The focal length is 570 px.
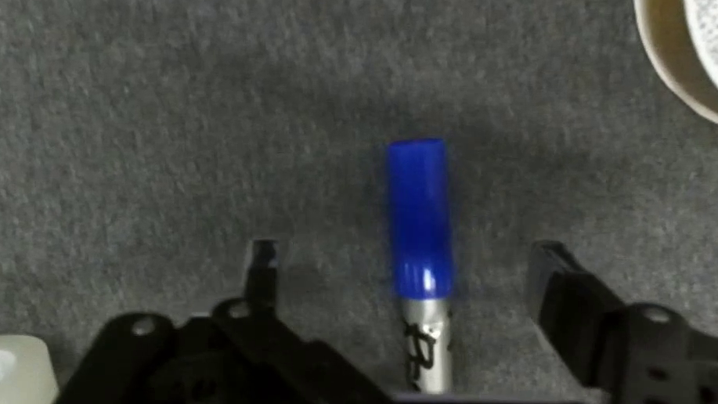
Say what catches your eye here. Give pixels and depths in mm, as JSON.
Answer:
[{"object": "blue-capped marker", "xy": [420, 222], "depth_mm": 165}]

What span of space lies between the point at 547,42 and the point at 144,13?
115 mm

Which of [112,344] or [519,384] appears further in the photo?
[519,384]

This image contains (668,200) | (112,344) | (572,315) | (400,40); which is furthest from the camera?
(668,200)

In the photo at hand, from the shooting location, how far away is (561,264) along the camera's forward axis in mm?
152

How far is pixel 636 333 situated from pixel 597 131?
0.081m

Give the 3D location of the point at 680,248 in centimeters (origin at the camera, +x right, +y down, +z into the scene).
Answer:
(10.2, 1.5, 19.4)

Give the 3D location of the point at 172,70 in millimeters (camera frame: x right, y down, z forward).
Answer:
(-53, -38, 161)

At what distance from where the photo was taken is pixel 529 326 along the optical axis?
194 mm

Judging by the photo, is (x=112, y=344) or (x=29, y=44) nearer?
(x=112, y=344)

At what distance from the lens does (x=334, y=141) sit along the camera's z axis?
171 millimetres

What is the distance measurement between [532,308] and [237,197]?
0.092m

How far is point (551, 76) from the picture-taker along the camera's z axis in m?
0.175

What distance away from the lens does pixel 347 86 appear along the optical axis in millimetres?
168

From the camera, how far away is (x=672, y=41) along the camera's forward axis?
16.4 cm

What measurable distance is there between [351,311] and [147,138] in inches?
3.27

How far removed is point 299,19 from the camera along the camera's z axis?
0.531 ft

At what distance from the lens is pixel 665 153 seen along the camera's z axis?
184 mm
